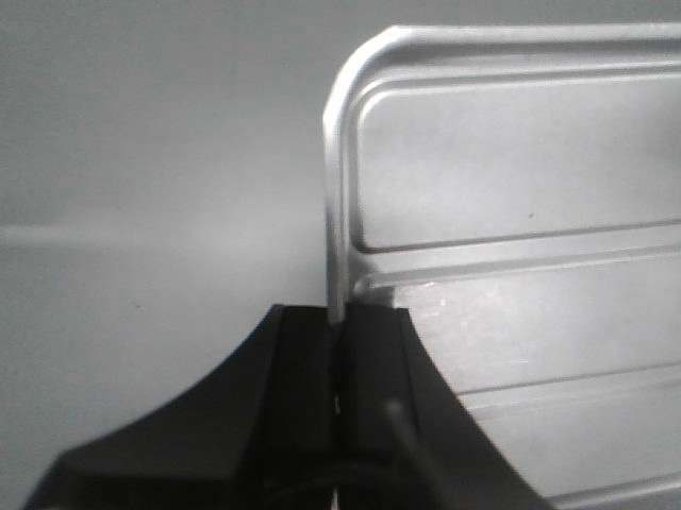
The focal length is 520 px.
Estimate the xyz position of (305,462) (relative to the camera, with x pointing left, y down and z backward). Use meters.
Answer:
(0.003, 0.034, -0.078)

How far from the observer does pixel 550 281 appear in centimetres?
15.7

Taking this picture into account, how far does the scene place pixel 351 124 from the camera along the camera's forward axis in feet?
0.42

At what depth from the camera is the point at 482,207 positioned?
146mm

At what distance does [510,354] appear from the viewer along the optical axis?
159 mm

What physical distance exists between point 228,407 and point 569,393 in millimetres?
128

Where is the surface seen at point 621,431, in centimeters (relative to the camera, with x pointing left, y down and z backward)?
(-9.4, 6.4, -16.9)

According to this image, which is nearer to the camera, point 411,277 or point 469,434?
point 469,434

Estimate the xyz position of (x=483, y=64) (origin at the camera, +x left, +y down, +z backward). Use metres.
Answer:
(-0.039, -0.042, -0.131)

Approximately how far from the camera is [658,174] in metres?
0.15

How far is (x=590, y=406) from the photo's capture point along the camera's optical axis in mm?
166

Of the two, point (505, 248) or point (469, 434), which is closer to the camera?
point (469, 434)

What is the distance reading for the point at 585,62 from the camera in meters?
0.14

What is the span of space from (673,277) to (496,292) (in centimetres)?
5.3

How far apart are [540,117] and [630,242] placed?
48 millimetres

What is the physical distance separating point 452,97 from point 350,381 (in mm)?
79

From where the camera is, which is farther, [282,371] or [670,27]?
[670,27]

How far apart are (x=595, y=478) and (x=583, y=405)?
0.03 metres

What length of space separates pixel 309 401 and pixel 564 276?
10.2 centimetres

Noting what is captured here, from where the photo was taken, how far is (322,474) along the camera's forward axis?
0.08m

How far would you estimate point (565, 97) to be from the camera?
13.9 centimetres
